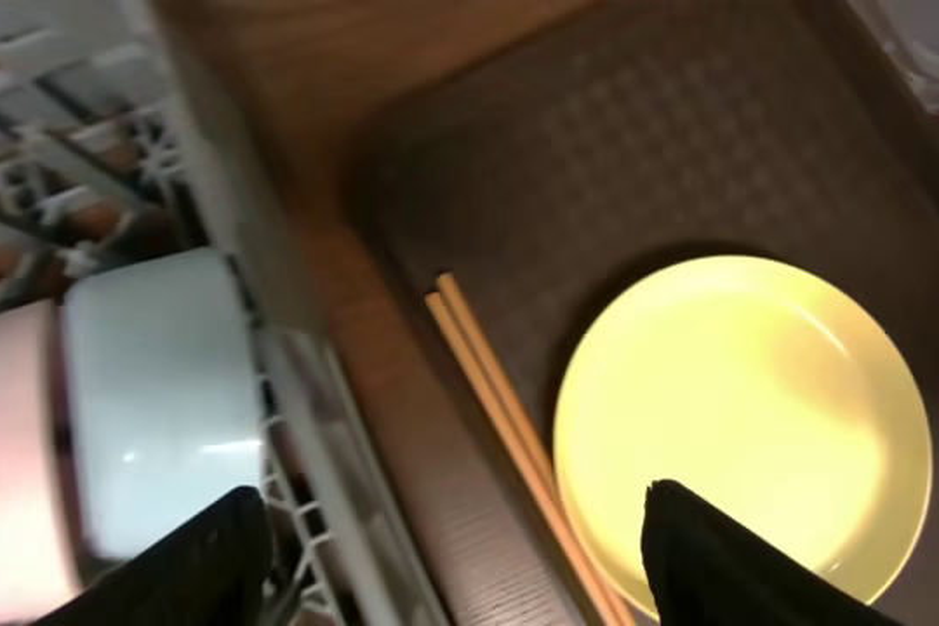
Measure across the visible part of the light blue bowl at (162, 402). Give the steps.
Actual span: about 5.5 cm
Opposite edges: (71, 419), (260, 388)
Apparent span = sqrt((260 - 71)^2 + (419 - 388)^2) = 192 px
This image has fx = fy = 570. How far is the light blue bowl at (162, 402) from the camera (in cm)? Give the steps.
Depth = focal length * actual span / apparent span = 570 * 5.5 / 192 = 16.3 cm
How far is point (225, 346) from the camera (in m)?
0.177
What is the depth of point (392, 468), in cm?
28.8
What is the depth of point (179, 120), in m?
0.207
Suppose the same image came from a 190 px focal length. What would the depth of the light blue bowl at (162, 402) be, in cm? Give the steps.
Depth = focal length * actual span / apparent span = 190 * 5.5 / 192 = 5.4 cm
